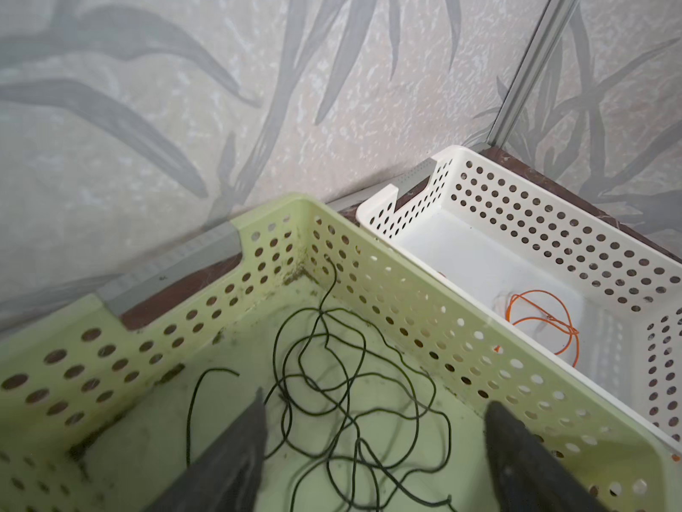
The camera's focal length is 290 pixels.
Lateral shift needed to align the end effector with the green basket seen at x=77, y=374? It comes to 16.0 centimeters left.
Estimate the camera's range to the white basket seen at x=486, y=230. 38.6 centimeters, roughly.
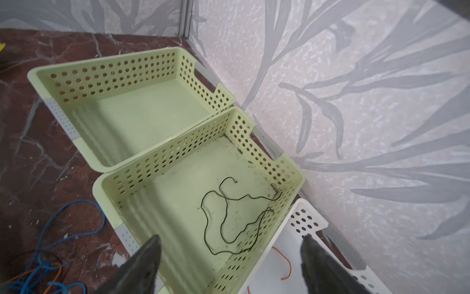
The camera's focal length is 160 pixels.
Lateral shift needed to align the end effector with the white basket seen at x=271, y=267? It comes to 7.4 centimeters right.
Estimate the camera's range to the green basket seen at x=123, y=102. 37.2 centimeters, roughly.
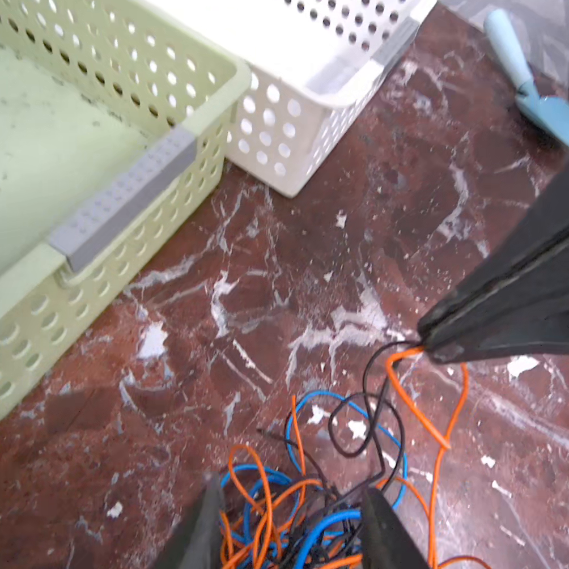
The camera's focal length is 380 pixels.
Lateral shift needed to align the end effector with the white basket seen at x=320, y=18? It comes to 2.9 centimeters right.
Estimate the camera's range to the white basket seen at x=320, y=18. 37.4 centimeters, roughly.
